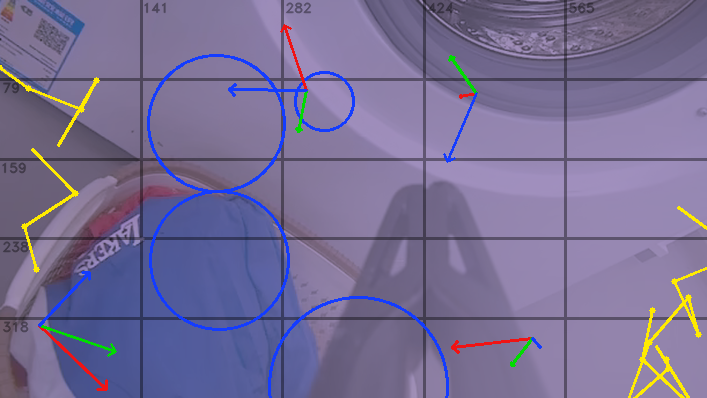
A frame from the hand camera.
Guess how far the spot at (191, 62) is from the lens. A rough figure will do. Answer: about 51cm
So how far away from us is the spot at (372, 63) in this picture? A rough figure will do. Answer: about 49cm
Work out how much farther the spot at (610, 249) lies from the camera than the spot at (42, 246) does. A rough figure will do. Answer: about 18cm
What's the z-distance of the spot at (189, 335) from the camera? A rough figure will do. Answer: about 46cm
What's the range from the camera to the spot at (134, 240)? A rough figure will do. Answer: about 46cm
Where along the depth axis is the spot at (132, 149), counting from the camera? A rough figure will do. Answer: about 61cm
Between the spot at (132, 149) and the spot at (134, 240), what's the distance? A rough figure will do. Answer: about 19cm
